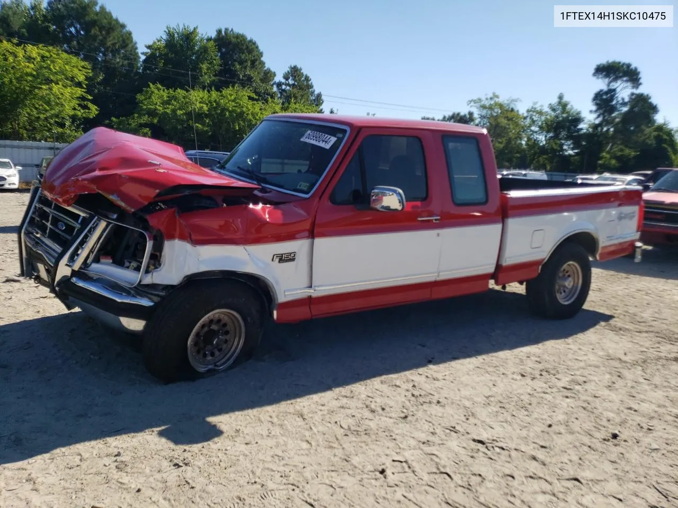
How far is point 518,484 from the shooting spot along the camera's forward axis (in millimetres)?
3275

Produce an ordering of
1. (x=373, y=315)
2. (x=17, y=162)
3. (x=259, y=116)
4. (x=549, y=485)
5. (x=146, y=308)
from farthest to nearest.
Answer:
(x=259, y=116), (x=17, y=162), (x=373, y=315), (x=146, y=308), (x=549, y=485)

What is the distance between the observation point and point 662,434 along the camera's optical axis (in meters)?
4.00

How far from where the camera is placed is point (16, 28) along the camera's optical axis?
55.4 m

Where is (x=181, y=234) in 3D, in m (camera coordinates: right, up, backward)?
(-1.06, 0.13, -3.81)

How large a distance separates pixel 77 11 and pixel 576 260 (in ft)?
209

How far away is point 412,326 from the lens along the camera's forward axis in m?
6.02

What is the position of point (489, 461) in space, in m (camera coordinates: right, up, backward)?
(0.93, -1.29, -3.51)

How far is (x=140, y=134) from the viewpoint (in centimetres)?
4056

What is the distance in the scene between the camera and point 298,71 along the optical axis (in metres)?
73.6

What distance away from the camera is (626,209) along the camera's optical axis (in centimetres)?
710

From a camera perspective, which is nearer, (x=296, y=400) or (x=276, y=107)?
(x=296, y=400)

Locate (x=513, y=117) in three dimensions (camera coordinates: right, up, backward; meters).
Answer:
(18.32, 14.36, -59.31)

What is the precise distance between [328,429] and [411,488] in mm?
774

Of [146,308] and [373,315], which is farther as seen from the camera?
[373,315]

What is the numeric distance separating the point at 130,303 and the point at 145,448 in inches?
38.6

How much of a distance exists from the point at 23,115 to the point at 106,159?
34406mm

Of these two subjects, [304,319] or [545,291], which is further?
[545,291]

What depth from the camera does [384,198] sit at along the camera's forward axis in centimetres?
448

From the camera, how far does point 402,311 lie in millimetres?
6527

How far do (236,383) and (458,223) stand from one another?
254cm

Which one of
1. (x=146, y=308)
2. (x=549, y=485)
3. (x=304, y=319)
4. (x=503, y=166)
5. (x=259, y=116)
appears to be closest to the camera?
(x=549, y=485)

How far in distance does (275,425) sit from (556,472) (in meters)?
1.79
